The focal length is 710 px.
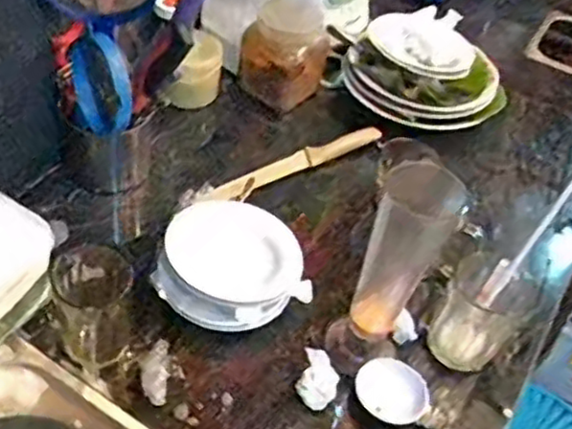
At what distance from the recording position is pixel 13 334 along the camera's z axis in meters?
0.70

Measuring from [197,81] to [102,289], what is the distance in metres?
0.40

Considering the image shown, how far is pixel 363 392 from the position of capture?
723mm

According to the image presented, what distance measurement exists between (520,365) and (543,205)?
28.3 cm

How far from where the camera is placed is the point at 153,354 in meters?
0.70

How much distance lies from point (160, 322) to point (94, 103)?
0.26 meters

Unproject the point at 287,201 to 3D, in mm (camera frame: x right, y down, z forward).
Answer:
(-1, -16, 921)

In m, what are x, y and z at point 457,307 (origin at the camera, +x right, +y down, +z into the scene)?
(0.161, 0.091, 0.712)

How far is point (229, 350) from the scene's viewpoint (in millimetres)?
729

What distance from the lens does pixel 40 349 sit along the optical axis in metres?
0.70

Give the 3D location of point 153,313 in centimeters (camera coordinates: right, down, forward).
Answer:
(-13.8, 10.3, 71.7)

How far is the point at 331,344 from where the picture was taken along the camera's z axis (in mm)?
758

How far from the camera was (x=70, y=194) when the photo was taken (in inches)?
32.59

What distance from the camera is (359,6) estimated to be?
3.489ft

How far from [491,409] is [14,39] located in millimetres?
641

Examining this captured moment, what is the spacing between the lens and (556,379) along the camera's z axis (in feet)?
4.92

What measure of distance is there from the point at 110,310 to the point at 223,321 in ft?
0.39

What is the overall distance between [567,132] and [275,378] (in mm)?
615
